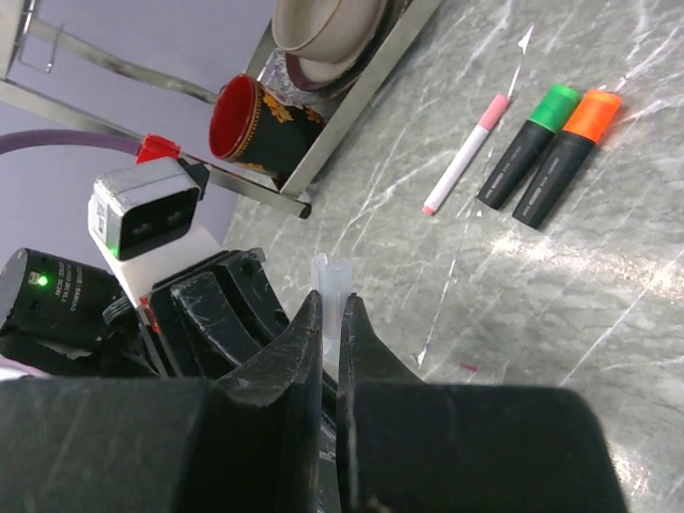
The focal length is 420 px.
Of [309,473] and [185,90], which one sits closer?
[309,473]

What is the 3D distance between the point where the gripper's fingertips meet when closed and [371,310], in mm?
295

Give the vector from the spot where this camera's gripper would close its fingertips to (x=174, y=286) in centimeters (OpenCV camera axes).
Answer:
(-8.1, -0.3, 5.8)

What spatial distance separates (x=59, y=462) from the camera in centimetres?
3.0

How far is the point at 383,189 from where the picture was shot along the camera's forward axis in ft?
1.541

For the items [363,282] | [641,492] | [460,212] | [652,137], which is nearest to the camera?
[641,492]

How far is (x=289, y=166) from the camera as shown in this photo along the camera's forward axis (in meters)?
0.530

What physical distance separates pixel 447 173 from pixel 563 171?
109 millimetres

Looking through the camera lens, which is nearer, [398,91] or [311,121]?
[398,91]

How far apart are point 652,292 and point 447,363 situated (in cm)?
16.0

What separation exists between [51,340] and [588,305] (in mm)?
335

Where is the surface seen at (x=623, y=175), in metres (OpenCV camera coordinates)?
(0.187, -0.054, 0.285)

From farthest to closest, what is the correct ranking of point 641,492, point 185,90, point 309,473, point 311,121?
1. point 185,90
2. point 311,121
3. point 641,492
4. point 309,473

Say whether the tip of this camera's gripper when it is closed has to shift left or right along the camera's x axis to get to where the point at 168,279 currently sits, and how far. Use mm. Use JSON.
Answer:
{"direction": "left", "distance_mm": 90}

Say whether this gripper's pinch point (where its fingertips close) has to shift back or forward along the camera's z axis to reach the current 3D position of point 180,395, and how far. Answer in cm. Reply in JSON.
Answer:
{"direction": "back", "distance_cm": 11.6}

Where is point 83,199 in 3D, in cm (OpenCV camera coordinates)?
(-41.5, -8.6, 65.0)

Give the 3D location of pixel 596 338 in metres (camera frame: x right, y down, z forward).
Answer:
(0.163, 0.055, 0.275)

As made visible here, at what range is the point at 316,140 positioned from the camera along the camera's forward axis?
1.673 feet

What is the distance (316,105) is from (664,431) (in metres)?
0.487

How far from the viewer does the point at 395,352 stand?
40.1 cm

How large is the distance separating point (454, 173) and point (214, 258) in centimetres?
24.2

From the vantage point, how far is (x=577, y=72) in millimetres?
327

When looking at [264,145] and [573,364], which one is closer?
[573,364]

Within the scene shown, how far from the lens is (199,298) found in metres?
0.208

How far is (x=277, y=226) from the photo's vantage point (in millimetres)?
630

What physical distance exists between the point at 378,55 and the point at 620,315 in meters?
0.353

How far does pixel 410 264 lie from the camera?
41.3cm
